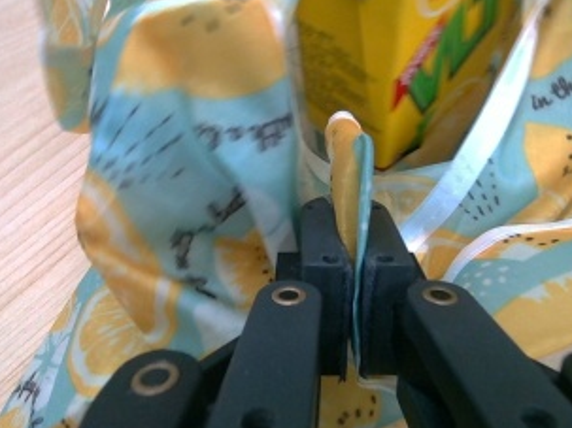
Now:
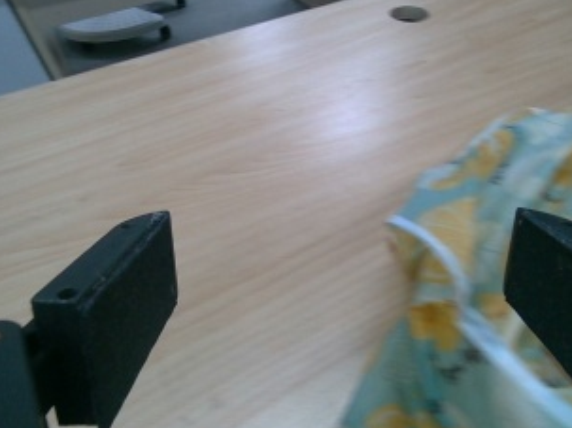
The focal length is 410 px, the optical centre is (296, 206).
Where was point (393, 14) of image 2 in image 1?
out of view
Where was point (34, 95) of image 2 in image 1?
out of view
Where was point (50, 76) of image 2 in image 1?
out of view
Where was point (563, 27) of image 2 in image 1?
out of view
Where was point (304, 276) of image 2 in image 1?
[34, 164]
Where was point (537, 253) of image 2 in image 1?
on the gripper
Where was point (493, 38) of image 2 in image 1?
out of view
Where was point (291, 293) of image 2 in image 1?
[17, 188]
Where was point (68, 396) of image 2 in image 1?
on the gripper
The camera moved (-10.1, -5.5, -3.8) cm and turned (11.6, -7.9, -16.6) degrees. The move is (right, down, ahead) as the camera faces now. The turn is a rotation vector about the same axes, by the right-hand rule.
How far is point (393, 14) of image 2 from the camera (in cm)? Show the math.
Match in image 1: out of view, so can't triangulate
Depth by eye ≈ 51.4 cm
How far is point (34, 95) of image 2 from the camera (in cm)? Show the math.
Match in image 1: out of view, so can't triangulate
Depth by eye ≈ 42.0 cm
